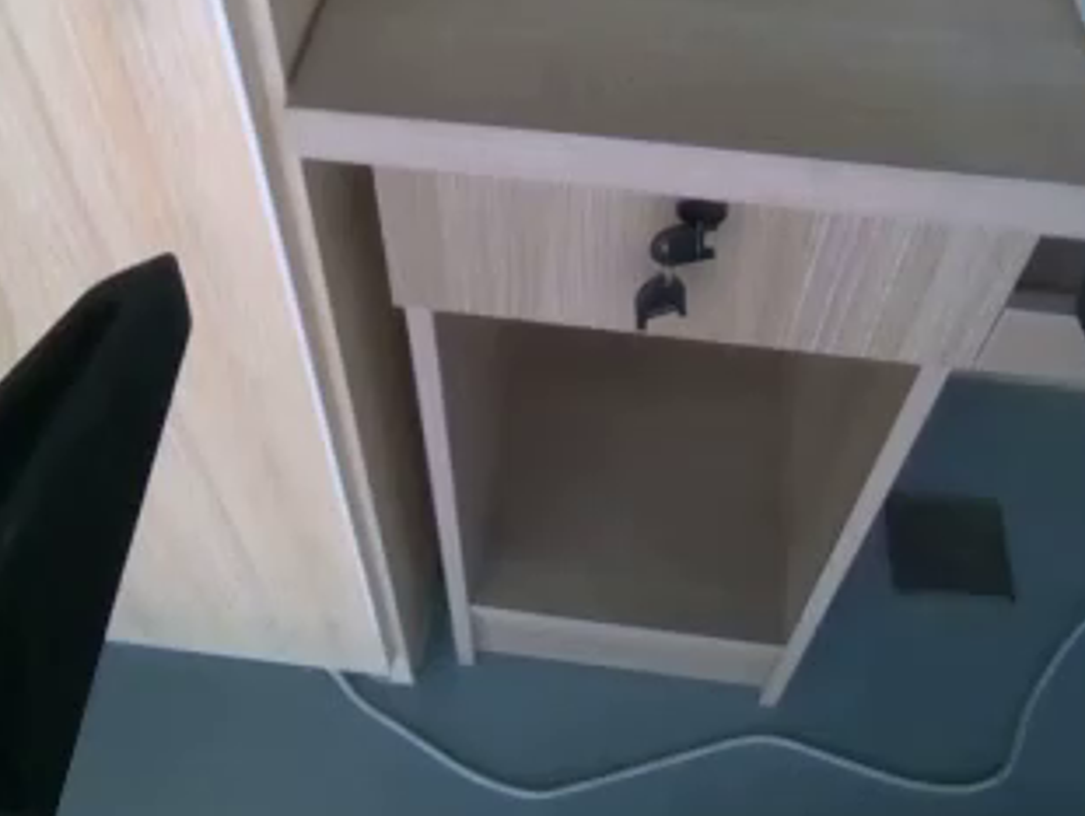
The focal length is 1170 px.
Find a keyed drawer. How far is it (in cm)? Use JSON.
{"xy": [852, 285], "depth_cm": 51.5}
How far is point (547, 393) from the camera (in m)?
1.017
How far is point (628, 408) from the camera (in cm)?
100.9
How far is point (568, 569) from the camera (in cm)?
92.0
